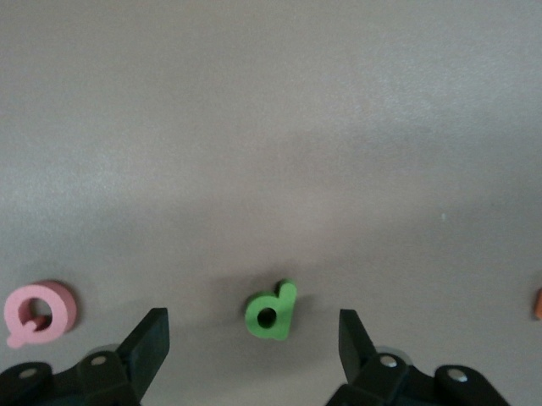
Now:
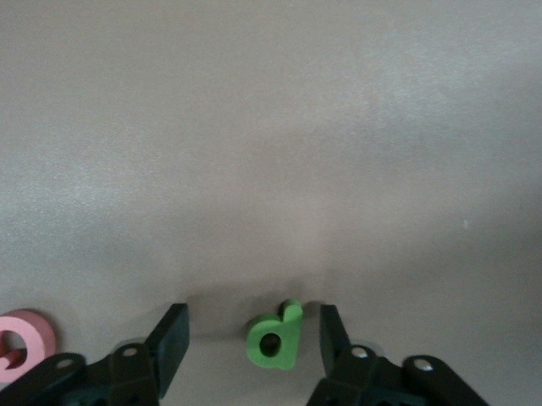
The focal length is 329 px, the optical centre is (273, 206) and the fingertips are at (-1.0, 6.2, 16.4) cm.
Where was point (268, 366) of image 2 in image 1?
[264, 337]
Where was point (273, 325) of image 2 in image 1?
[269, 300]
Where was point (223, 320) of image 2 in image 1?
[226, 295]
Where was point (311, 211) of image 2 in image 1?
[306, 200]
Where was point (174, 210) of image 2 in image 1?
[186, 196]
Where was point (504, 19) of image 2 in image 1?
[483, 37]
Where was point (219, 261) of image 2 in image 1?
[224, 243]
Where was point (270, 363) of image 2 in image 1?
[266, 334]
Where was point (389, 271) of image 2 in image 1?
[374, 256]
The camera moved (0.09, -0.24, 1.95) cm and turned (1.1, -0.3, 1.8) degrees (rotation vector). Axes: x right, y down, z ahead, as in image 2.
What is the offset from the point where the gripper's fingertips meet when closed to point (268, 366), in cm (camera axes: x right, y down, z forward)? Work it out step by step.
In image 1: (264, 337)
Lens distortion: small, but there's too little parallax to triangulate reliably
Estimated depth ~ 15.2 cm
Right of the camera = (x - centre x) * depth / focal length = (268 - 273) * 15.2 / 329 = -0.2 cm
Down from the camera = (y - centre y) * depth / focal length = (366 - 206) * 15.2 / 329 = 7.4 cm
From the fingertips = (right, down, depth) - fingertips = (-0.2, 7.4, 15.2) - (-1.0, 6.2, 16.4) = (0.8, 1.2, -1.2) cm
Between the fingers? maybe
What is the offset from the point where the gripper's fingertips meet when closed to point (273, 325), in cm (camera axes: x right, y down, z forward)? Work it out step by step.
In image 1: (269, 300)
Lens distortion: small
Corrected for the turn = (269, 300) rotated by (-1.1, 0.3, -1.8) degrees = (274, 307)
Disparity in y = 307 - 325 = -18 px
Pixels from centre = 307 - 206 = 101 px
Depth = (focal length * move down - pixels from centre * move ahead) / disparity = (329 * (-0.24) - 101 * 1.95) / (-18) = (-78.96 - 196.95) / (-18) = -275.91 / (-18) = 15.3 cm
Right of the camera = (x - centre x) * depth / focal length = (273 - 273) * 15.3 / 329 = 0.0 cm
Down from the camera = (y - centre y) * depth / focal length = (325 - 206) * 15.3 / 329 = 5.5 cm
From the fingertips = (right, down, depth) - fingertips = (0.0, 5.5, 15.3) - (-1.0, 6.2, 16.4) = (1.0, -0.7, -1.1) cm
Between the fingers? yes
